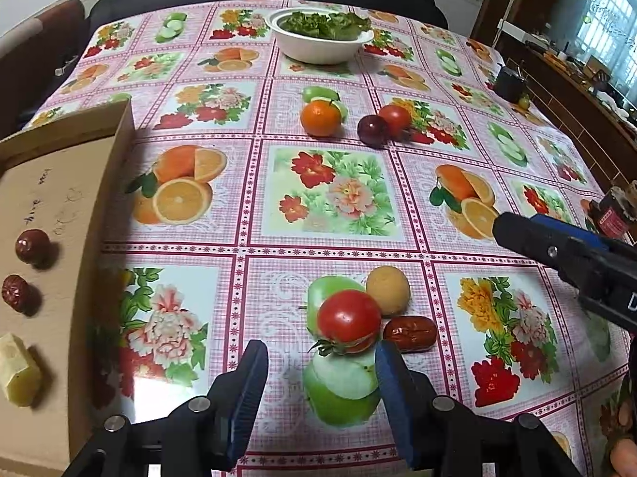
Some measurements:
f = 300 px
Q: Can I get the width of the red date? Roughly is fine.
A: 21 mm.
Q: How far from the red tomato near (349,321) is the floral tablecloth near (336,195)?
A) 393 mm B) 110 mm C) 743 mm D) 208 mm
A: B
